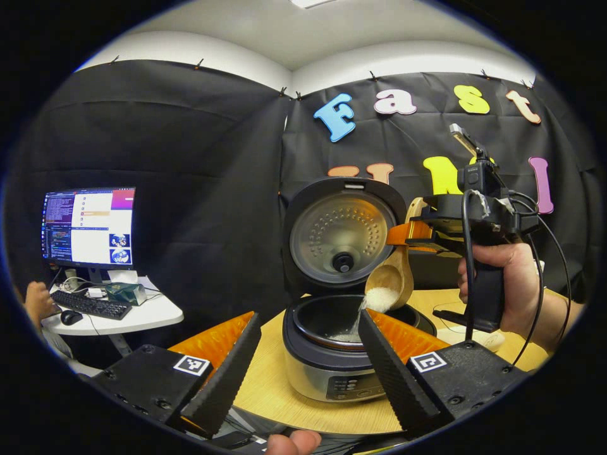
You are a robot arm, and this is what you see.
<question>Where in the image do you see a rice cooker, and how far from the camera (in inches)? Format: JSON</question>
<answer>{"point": [332, 361], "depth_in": 6.8}</answer>
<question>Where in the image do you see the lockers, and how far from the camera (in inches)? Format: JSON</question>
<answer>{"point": null, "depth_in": null}</answer>
